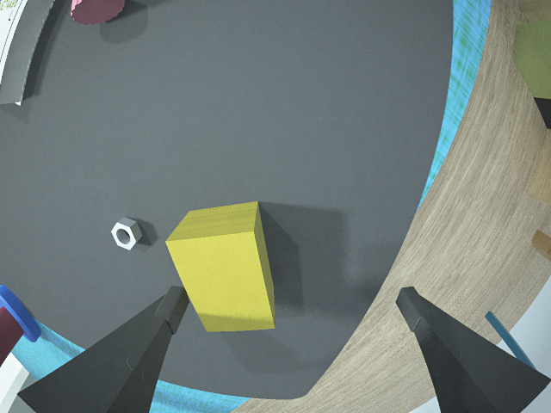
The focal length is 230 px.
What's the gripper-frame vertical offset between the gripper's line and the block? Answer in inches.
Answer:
1.1 inches up in the wrist view.
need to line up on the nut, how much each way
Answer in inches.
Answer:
Go 3.3 inches to the left and 1.0 inches up.
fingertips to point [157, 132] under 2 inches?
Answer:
no
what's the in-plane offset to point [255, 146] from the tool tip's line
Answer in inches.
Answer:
Needs 0.7 inches to the left and 2.5 inches up to point at point [255, 146].
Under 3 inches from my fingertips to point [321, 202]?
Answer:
yes
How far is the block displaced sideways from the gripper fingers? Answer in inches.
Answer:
1.0 inches to the left, more or less.
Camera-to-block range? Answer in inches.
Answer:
About 2.8 inches from the camera.
